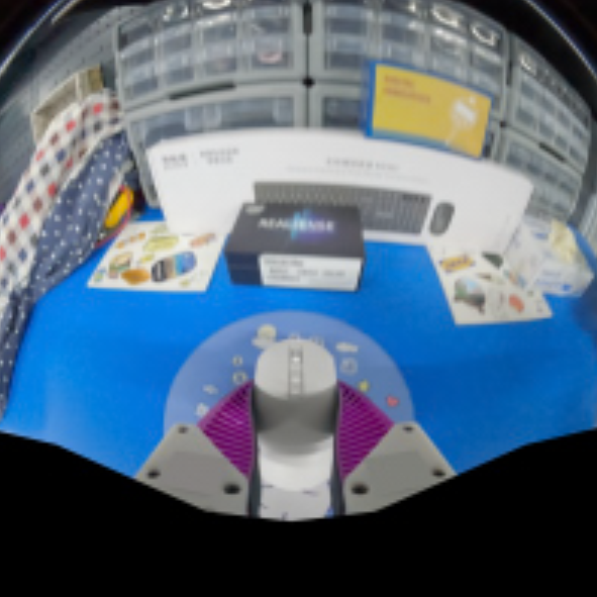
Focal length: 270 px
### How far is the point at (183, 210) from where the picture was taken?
~0.328 metres

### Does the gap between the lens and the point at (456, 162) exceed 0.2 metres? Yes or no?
Yes

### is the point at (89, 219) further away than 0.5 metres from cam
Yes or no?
No

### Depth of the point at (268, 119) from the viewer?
~0.282 metres

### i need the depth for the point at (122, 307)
~0.276 metres

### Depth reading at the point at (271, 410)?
~0.130 metres

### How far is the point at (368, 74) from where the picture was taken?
~0.189 metres

